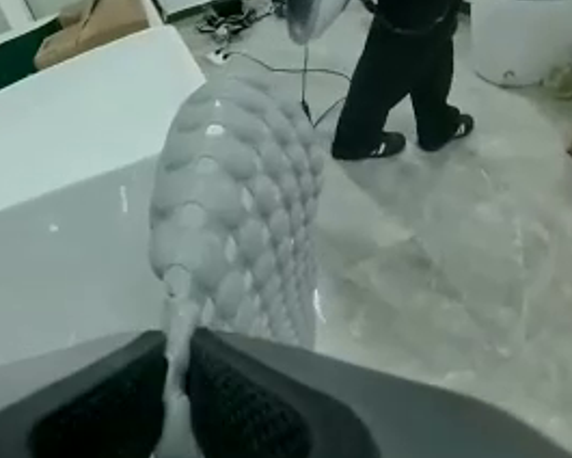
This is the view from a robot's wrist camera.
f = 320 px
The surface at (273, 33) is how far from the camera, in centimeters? Roughly 213.4 cm.
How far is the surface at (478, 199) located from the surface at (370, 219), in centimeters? Roughly 37.1 cm.
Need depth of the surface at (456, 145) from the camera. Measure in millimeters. Roughly 1230 mm.
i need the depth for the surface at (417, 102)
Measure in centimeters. Roughly 112.3 cm.
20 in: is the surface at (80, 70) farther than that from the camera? Yes.
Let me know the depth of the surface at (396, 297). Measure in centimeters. Roughly 89.7 cm.
